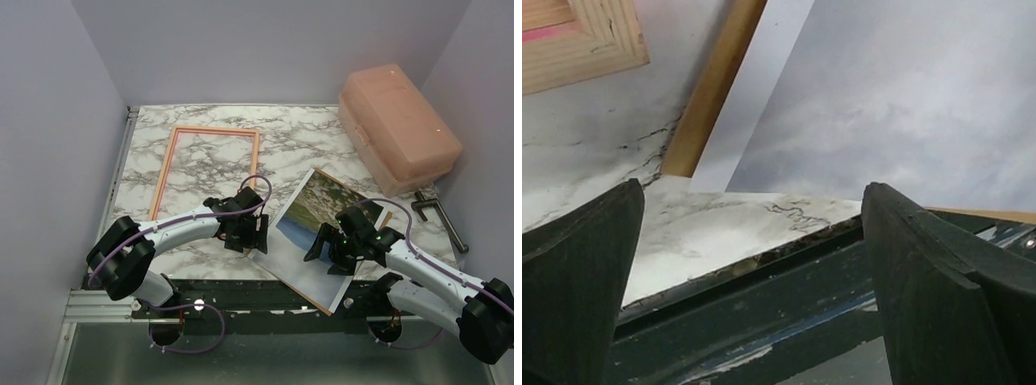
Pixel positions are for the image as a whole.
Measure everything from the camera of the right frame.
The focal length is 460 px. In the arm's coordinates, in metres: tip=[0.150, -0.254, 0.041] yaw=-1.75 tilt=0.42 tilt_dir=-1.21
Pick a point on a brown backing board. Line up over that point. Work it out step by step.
Brown backing board: at (742, 26)
Where the gripper would land: (733, 151)
Offset right in the image: about 0.006 m
Offset up in the image: about 0.047 m
Image right, in the arm's axes = (cos(yaw), sin(yaw)) = (cos(-1.75), sin(-1.75)) = (-0.178, -0.984)
Image up, in the arm's axes = (-sin(yaw), cos(yaw)) = (0.984, -0.178)
Move = offset right * image right + offset up * image up = 0.006 * (-0.178, -0.984) + 0.047 * (0.984, -0.178) = (0.045, -0.014) m
Target = tip + move = (0.150, -0.254) + (0.045, -0.014) = (0.195, -0.268) m
Length of the move = sqrt(0.045^2 + (-0.014)^2) = 0.047 m
Lined up to begin with (within 0.02 m)? 0.047 >= 0.02, so no
